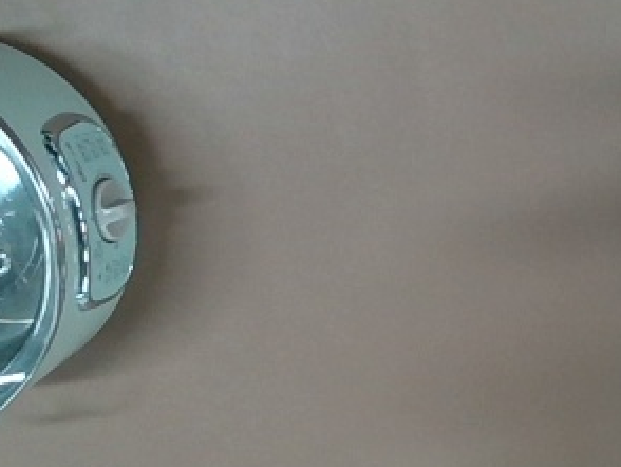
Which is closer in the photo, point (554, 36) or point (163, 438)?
point (554, 36)

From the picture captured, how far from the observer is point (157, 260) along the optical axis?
629 mm

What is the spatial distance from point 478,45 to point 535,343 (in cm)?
22.3

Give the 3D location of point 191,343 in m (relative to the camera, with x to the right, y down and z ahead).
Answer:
(-0.089, 0.083, 0.640)

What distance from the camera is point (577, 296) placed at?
587 mm

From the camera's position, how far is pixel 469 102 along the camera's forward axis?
566mm

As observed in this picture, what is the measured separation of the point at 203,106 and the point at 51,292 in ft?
0.565

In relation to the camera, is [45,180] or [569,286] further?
[569,286]

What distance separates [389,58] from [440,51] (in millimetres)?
36

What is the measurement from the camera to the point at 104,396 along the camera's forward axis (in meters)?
0.661

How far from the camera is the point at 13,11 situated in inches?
23.60

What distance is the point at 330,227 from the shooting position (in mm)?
602

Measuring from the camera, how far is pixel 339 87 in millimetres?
578

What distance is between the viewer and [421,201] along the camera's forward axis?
23.16 inches

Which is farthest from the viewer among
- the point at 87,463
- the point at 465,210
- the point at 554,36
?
the point at 87,463

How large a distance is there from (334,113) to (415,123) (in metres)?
0.057

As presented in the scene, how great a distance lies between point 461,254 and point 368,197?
0.262 feet

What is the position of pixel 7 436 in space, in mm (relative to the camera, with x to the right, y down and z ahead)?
(-238, 161, 682)

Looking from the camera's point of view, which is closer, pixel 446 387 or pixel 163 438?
pixel 446 387

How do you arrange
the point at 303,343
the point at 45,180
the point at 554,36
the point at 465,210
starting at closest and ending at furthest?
the point at 45,180 → the point at 554,36 → the point at 465,210 → the point at 303,343

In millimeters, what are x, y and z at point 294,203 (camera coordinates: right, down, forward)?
(-10, -22, 602)

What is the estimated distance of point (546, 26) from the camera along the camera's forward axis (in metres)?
0.547

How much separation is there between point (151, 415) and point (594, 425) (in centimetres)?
34.4
